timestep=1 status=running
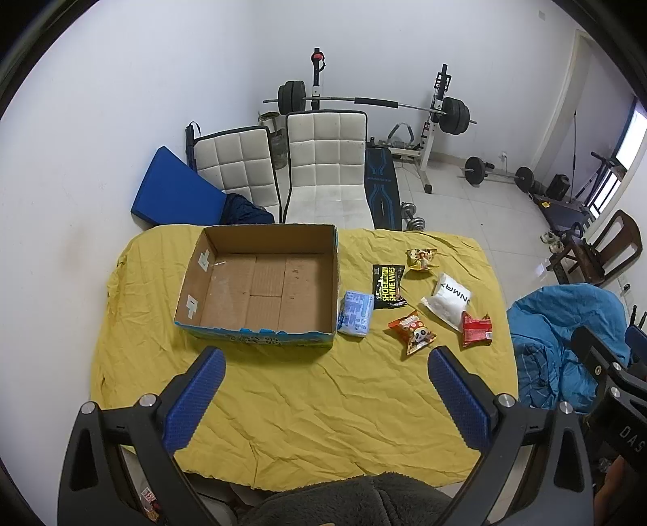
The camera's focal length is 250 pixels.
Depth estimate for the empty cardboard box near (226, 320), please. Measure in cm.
56.9 centimetres
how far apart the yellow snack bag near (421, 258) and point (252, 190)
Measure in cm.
92.9 centimetres
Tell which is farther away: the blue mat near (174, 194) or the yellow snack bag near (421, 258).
the blue mat
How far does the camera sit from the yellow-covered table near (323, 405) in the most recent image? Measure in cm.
47.1 centimetres
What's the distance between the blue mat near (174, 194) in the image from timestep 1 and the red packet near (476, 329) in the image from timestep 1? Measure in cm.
114.1 centimetres
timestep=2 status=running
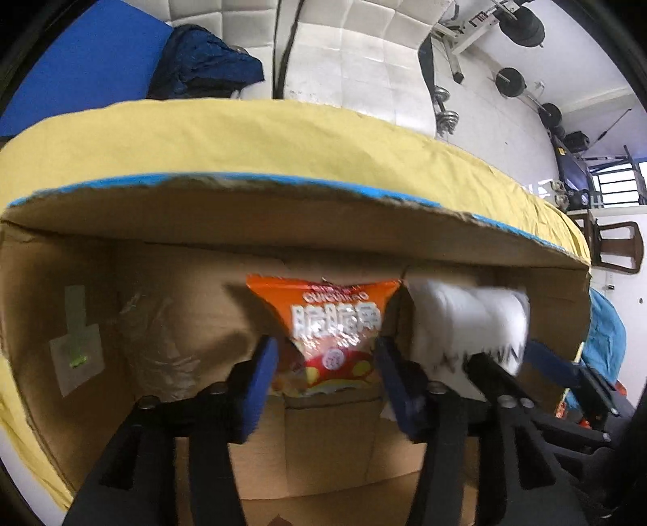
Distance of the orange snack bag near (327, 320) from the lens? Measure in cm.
11.7 centimetres
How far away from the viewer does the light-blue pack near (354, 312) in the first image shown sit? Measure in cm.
55.1 centimetres
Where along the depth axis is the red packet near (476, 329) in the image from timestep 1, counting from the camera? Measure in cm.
51.1 centimetres
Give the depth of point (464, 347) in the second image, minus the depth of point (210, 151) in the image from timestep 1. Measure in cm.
-86.6 centimetres
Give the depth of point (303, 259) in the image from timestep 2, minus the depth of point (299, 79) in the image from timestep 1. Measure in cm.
-148.7 centimetres
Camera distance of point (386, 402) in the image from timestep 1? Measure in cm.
47.2 centimetres
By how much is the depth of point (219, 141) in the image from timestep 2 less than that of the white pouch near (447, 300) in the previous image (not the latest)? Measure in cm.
39.8 centimetres
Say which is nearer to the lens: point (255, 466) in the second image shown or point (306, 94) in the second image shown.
point (255, 466) in the second image shown
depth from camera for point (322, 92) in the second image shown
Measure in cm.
54.1 centimetres
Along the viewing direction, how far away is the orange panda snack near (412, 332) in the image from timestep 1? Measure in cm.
51.2 centimetres
